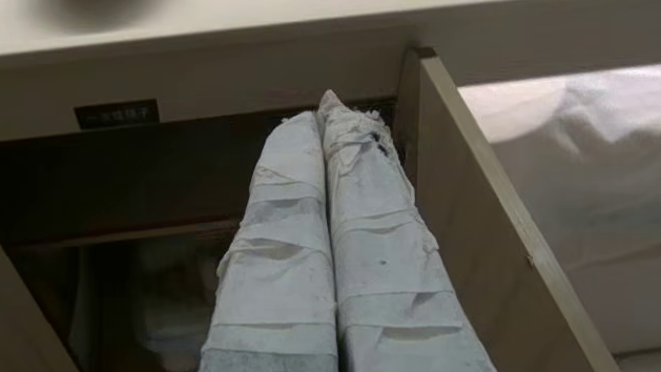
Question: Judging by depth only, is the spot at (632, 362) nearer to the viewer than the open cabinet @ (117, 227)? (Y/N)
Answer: N

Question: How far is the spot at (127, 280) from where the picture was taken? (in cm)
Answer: 105.6 centimeters

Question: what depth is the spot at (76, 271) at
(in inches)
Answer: 43.1 inches

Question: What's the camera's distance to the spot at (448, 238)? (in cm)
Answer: 56.2 centimeters

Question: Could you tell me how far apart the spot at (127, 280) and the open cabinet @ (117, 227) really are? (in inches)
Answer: 7.5 inches

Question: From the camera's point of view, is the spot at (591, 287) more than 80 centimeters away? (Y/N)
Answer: Y

